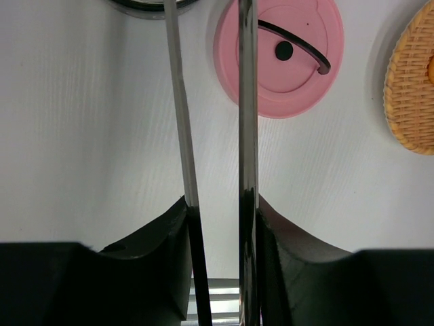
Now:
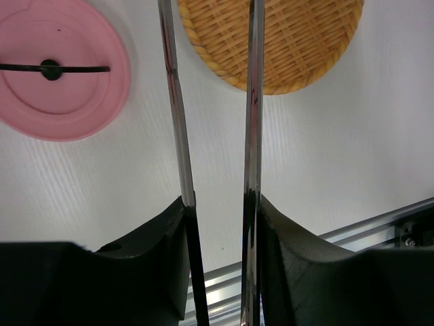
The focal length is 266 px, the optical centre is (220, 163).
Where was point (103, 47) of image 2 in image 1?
[328, 53]
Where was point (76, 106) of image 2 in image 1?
[282, 89]
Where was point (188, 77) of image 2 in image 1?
[356, 107]
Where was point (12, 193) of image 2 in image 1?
[170, 137]
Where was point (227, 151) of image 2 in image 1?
[348, 179]
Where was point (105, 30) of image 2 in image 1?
[337, 41]
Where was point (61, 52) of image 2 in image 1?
hidden
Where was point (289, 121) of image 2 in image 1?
[398, 175]
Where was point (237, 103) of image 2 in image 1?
[375, 144]
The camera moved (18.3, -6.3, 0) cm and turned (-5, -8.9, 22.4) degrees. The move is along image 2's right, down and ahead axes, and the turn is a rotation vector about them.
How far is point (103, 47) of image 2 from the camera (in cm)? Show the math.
Match in image 1: (328, 53)
Lens distortion: small
Corrected for the turn = (328, 53) rotated by (5, 8.9, -22.4) degrees = (323, -29)
Shift in x = 323 - 103 = 220 px
Pixels from centre = 323 - 220 = 103 px
Depth = (focal length * move right - pixels from centre * move ahead) / shift = (266 * 18.3 - 103 * 0) / 220 = (4867.8 - 0) / 220 = 4867.8 / 220 = 22.1 cm
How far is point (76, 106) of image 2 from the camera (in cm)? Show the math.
Match in image 1: (282, 89)
Lens distortion: small
Corrected for the turn = (282, 89) rotated by (5, 8.9, -22.4) degrees = (288, 32)
Shift in x = 288 - 76 = 212 px
Pixels from centre = 288 - 220 = 68 px
Depth = (focal length * move right - pixels from centre * move ahead) / shift = (266 * 18.3 - 68 * 0) / 212 = (4867.8 - 0) / 212 = 4867.8 / 212 = 23.0 cm
